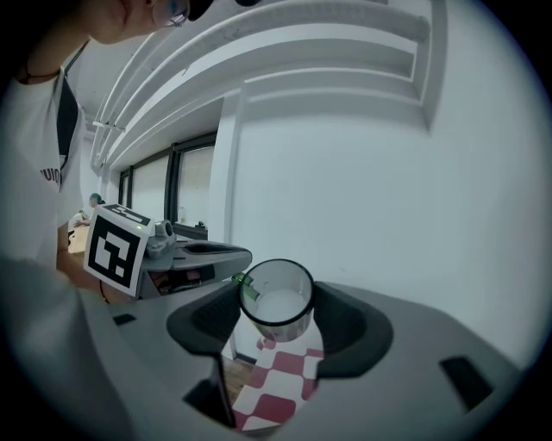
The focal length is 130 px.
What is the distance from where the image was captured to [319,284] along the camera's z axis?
8.3 centimetres

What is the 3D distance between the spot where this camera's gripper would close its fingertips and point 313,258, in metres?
0.448

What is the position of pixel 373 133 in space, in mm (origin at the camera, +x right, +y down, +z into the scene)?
(391, -350, 396)

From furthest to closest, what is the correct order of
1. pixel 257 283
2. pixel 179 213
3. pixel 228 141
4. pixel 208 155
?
pixel 179 213, pixel 208 155, pixel 228 141, pixel 257 283

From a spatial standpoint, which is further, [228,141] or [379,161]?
[228,141]

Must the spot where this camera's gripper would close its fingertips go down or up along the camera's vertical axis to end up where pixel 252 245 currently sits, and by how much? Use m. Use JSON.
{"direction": "down", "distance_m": 0.071}

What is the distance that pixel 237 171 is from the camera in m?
0.583

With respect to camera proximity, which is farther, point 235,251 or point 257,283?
point 235,251

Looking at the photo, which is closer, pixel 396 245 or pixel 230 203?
pixel 396 245

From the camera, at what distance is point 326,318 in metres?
0.068

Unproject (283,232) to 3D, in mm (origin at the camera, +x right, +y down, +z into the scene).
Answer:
(26, 58, 543)

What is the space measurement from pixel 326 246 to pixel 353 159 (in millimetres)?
359

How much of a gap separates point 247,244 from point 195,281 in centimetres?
47.1

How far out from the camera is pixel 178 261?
0.121 m

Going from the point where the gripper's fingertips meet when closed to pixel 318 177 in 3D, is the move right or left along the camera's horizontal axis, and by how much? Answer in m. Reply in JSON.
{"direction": "right", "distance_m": 0.169}

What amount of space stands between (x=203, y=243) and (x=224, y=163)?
1.590 ft

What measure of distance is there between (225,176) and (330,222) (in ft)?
1.622

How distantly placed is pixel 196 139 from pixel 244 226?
91.9 cm

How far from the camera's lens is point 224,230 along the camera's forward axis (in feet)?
1.910

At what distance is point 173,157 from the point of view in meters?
0.974

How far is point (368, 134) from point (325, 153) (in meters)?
0.203

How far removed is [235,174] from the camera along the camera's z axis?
23.13 inches

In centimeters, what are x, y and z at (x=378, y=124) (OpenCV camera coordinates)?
(41.7, -39.3, 38.4)

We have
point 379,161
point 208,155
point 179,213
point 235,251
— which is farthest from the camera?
point 179,213

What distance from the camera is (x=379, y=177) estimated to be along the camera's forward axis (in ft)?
1.347

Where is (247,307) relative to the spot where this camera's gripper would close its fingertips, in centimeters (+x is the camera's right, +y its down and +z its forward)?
(-1.3, 0.5, -3.1)

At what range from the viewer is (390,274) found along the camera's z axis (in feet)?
1.362
